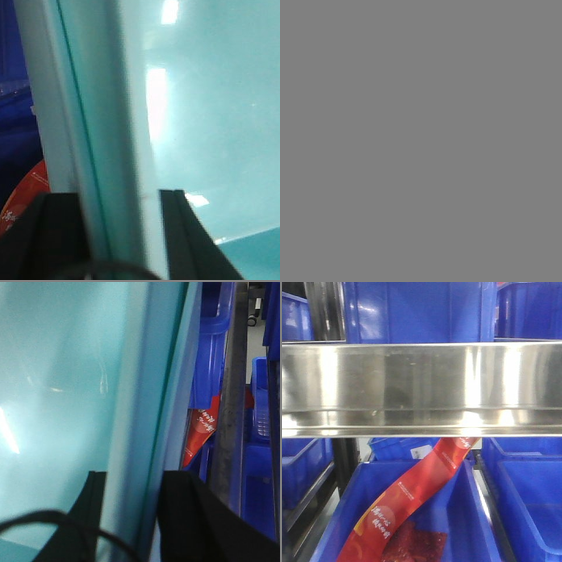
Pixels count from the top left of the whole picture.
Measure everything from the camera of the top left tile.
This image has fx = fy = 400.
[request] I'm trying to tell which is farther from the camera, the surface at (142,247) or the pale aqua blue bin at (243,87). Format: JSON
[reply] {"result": "pale aqua blue bin at (243,87)"}
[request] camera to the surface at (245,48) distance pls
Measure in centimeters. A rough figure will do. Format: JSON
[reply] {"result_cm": 21}
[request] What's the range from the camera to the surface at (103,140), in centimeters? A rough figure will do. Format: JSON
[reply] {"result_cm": 9}
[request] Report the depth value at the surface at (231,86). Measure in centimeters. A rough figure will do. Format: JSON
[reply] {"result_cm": 21}
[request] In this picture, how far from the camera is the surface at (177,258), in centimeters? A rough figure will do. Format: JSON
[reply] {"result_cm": 8}
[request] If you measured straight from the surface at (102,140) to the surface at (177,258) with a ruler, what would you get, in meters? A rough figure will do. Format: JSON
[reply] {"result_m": 0.03}
